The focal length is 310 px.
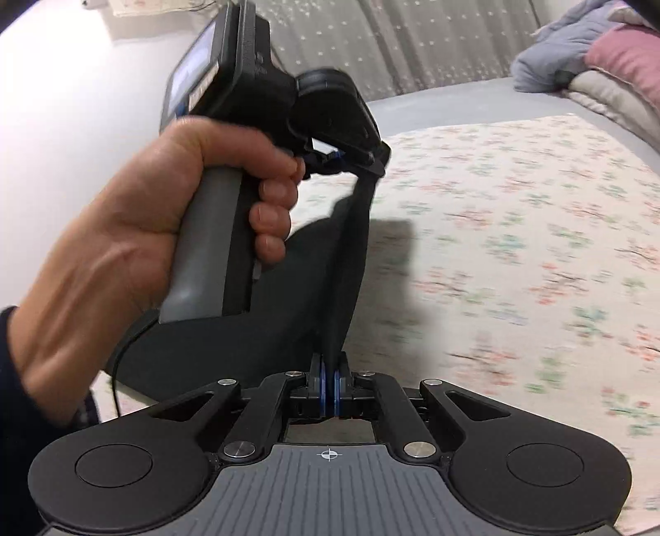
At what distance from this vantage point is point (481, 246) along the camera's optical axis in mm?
274

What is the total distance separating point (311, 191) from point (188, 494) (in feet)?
1.81

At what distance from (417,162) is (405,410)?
0.49m

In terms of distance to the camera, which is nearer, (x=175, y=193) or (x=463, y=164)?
(x=175, y=193)

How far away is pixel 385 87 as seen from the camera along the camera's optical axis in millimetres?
1876

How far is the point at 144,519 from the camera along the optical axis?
32 millimetres

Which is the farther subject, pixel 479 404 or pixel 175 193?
pixel 175 193

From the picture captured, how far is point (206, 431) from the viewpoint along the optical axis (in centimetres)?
6.2

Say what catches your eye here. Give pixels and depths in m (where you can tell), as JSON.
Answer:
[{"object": "pants", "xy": [231, 330]}, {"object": "floral sheet", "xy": [516, 248], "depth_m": 0.252}]

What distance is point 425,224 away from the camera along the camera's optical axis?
33.4 cm

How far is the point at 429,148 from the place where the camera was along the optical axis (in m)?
0.51

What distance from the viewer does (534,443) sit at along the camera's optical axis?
0.167ft

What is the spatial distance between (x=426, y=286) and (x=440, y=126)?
0.53 meters

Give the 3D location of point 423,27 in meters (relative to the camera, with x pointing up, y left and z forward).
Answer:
(1.760, -0.609, 1.477)

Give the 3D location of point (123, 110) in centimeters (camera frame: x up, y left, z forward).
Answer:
(99.6, 117.2, 123.1)

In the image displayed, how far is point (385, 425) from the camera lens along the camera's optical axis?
0.226 feet

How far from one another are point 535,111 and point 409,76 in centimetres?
161.2

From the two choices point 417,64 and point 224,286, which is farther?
point 417,64
